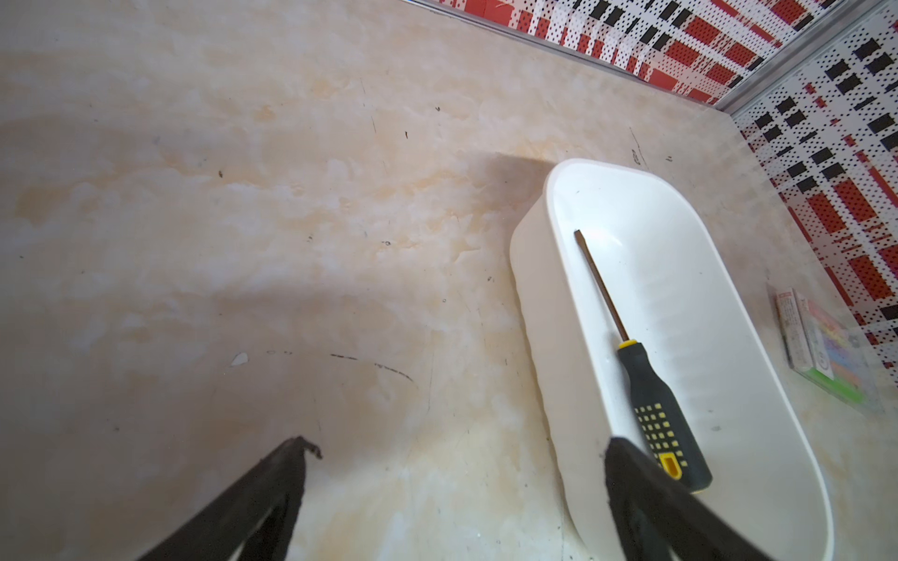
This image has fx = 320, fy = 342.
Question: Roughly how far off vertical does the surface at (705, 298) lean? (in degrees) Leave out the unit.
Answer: 6

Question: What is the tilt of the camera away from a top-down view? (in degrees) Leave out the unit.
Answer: 32

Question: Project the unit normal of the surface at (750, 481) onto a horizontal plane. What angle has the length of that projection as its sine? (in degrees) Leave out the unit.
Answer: 87

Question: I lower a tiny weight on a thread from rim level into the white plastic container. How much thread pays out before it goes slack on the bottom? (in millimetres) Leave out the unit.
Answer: 63

